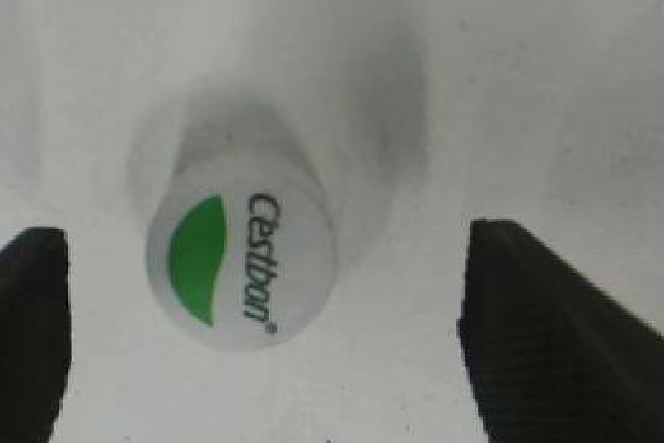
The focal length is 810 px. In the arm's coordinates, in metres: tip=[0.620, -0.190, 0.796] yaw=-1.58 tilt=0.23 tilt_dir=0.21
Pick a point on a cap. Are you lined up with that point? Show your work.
Cap: pixel (241, 254)
Spot straight below the gripper: (270, 273)
Offset right in the picture ≈ -0.005 m
Offset up in the picture ≈ 0.003 m
Picture right, in the arm's axes = (cos(yaw), sin(yaw)) = (cos(-1.58), sin(-1.58)) = (-0.009, -1.000)
Picture up, in the arm's axes = (-sin(yaw), cos(yaw)) = (1.000, -0.009)
Move = offset right × picture right + offset up × picture up = -0.005 × (-0.009, -1.000) + 0.003 × (1.000, -0.009) = (0.003, 0.005) m
New position = tip + move = (0.620, -0.190) + (0.003, 0.005) = (0.623, -0.185) m
Distance to move = √(0.003² + 0.005²) = 0.006 m
Lined up (within 0.02 m)? 0.006 < 0.02, so yes
